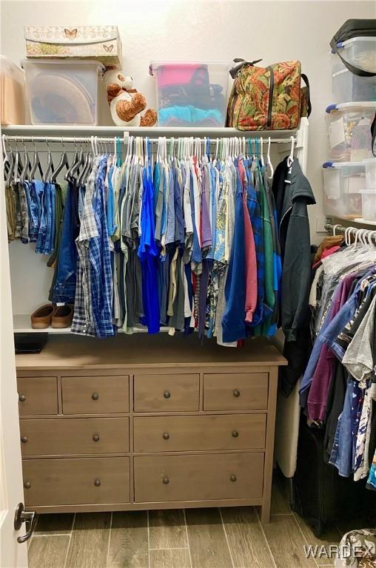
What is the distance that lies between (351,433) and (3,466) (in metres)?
1.26

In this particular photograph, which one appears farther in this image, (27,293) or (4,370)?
(27,293)

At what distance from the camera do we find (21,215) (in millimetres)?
2273

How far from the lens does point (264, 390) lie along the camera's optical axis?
2379 millimetres

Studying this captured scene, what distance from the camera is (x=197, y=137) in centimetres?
245

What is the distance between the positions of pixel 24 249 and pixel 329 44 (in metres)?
1.89

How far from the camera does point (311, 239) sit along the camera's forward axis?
9.04 ft

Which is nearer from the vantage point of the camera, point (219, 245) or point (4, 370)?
point (4, 370)

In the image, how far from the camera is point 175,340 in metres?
2.62

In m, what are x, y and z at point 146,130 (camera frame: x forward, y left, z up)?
(2.31, 0.19, 0.71)

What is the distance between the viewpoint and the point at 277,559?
2.23 metres

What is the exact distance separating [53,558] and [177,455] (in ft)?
2.28

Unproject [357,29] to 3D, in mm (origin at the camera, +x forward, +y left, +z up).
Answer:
(2182, -734, 1103)

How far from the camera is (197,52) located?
255 cm

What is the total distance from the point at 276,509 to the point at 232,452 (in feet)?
1.49

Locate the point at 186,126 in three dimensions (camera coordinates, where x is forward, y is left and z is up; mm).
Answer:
(2314, 9, 724)

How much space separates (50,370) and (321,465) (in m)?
1.31

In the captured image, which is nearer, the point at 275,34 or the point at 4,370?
the point at 4,370

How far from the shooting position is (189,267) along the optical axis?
2.23 m

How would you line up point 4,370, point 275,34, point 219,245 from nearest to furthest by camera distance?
point 4,370, point 219,245, point 275,34

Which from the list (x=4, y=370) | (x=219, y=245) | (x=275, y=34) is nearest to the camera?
(x=4, y=370)

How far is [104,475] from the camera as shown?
2387 mm

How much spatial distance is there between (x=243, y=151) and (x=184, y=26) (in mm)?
756
